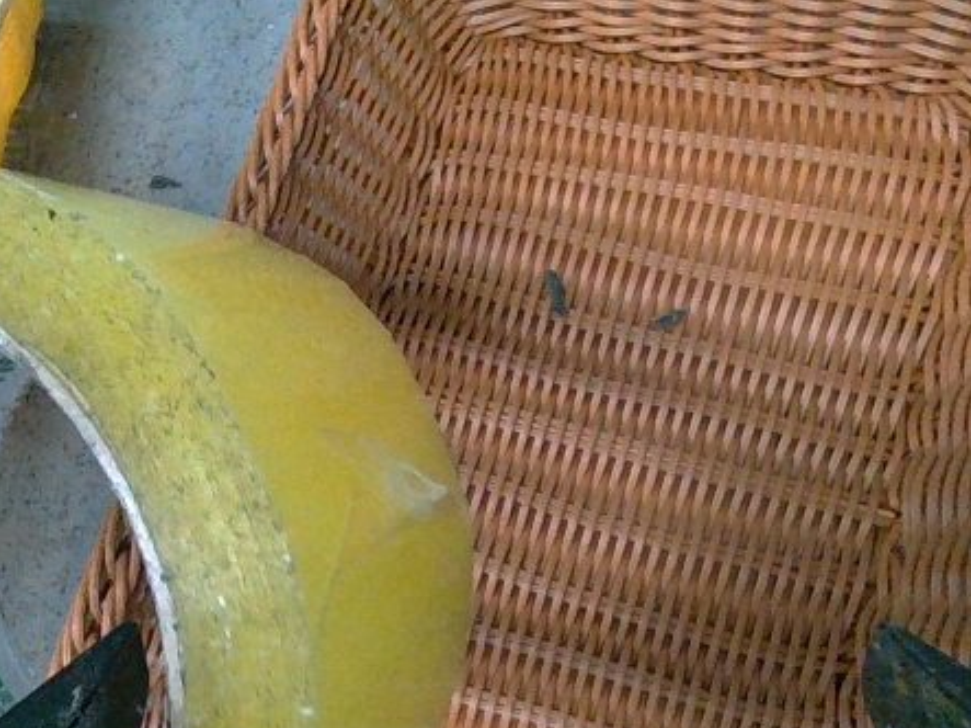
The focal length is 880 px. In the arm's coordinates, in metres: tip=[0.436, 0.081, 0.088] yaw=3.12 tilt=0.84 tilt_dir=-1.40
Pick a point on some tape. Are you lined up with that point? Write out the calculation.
Tape: pixel (264, 483)
Spot straight below the gripper: (561, 689)
Error right in the picture: about -0.016 m
Error up in the picture: about 0.013 m
Picture right, in the arm's axes = (cos(yaw), sin(yaw)) = (cos(3.12), sin(3.12)) = (-1.000, 0.022)
Picture up, in the arm's axes = (-sin(yaw), cos(yaw)) = (-0.022, -1.000)
Move = error right * picture right + error up * picture up = -0.016 * (-1.000, 0.022) + 0.013 * (-0.022, -1.000) = (0.016, -0.013) m
Target = tip + move = (0.436, 0.081) + (0.016, -0.013) = (0.452, 0.068) m
Distance to move = sqrt(0.016^2 + (-0.013)^2) = 0.021 m
Lined up (within 0.02 m)? 0.021 >= 0.02, so no
